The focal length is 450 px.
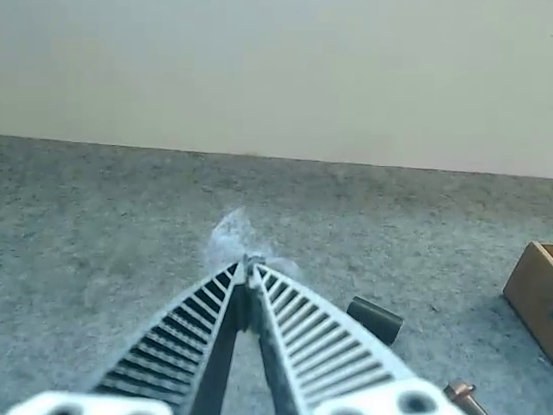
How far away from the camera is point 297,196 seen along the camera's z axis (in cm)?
43.1

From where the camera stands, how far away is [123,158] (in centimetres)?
44.9

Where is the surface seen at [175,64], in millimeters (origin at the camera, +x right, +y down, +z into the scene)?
(-98, -138, 434)

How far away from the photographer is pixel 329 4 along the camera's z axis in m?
0.413

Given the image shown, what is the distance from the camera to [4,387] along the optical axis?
0.238 metres

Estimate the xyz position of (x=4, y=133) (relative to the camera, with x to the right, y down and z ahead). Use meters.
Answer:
(-0.277, -0.075, 0.458)

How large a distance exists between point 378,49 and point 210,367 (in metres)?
0.407

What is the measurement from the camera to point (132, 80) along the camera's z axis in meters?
0.439

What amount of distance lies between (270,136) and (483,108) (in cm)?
22.8

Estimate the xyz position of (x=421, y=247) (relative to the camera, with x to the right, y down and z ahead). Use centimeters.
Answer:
(12.4, 3.4, 38.7)

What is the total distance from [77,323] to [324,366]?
23.1 cm

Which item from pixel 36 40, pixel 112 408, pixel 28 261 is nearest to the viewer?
pixel 112 408

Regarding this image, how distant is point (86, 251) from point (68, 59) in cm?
20.4

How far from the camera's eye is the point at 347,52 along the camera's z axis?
0.438 m

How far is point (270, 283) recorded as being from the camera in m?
0.126

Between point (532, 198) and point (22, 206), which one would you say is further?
point (532, 198)

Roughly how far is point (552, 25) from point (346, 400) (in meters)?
0.488

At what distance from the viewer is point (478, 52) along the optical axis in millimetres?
446

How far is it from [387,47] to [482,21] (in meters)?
0.092

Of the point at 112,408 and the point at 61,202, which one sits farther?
the point at 61,202

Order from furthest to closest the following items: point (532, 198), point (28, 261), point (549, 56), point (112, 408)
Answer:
point (532, 198) → point (549, 56) → point (28, 261) → point (112, 408)

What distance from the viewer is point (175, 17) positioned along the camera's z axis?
1.347 feet

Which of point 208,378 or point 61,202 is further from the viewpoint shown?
point 61,202
